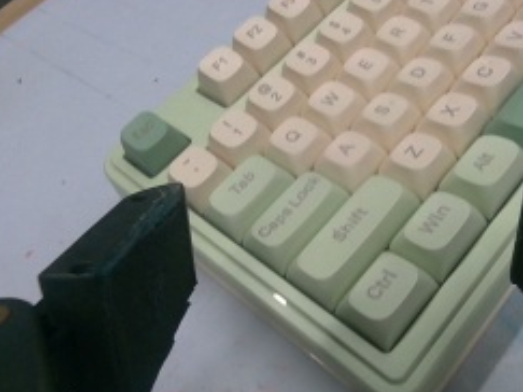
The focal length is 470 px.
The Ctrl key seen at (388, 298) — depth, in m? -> 0.117
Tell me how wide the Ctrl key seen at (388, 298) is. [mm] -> 17
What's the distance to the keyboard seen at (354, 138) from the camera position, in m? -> 0.146
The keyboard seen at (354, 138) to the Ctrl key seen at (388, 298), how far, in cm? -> 5.5
